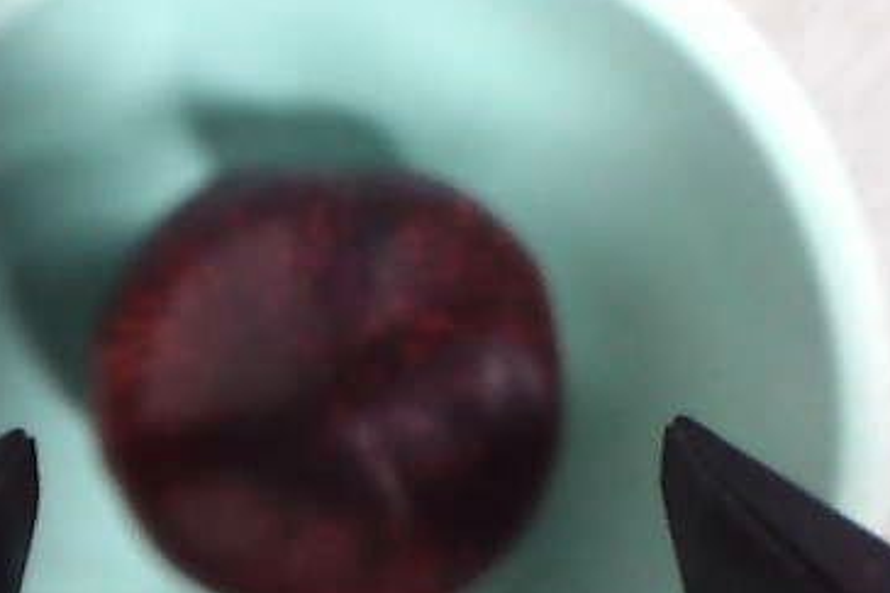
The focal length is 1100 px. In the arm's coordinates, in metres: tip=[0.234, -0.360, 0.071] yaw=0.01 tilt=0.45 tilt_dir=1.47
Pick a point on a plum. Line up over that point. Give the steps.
Plum: pixel (327, 396)
Where the gripper would land: (363, 455)
Error right in the image ≈ -0.004 m
Error up in the image ≈ 0.007 m
Image right, in the arm's axes = (cos(yaw), sin(yaw)) = (cos(0.01), sin(0.01)) = (1.000, 0.010)
Image up, in the arm's axes = (-sin(yaw), cos(yaw)) = (-0.010, 1.000)
Move = error right × image right + error up × image up = -0.004 × (1.000, 0.010) + 0.007 × (-0.010, 1.000) = (-0.004, 0.007) m
Goal = tip + move = (0.234, -0.360) + (-0.004, 0.007) = (0.230, -0.353) m
Length of the move = √((-0.004)² + 0.007²) = 0.008 m
Lined up before the move (within 0.02 m)? 0.008 < 0.02, so yes
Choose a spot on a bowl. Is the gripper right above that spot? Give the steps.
Bowl: pixel (779, 213)
Where the gripper would land: (363, 455)
Error right in the image ≈ 0.050 m
Error up in the image ≈ 0.026 m
Image right, in the arm's axes = (cos(yaw), sin(yaw)) = (cos(0.01), sin(0.01)) = (1.000, 0.010)
Image up, in the arm's axes = (-sin(yaw), cos(yaw)) = (-0.010, 1.000)
Move = error right × image right + error up × image up = 0.050 × (1.000, 0.010) + 0.026 × (-0.010, 1.000) = (0.050, 0.026) m
Goal = tip + move = (0.234, -0.360) + (0.050, 0.026) = (0.284, -0.334) m
Length of the move = √(0.050² + 0.026²) = 0.056 m
Lined up (within 0.02 m)? 0.056 ≥ 0.02, so no
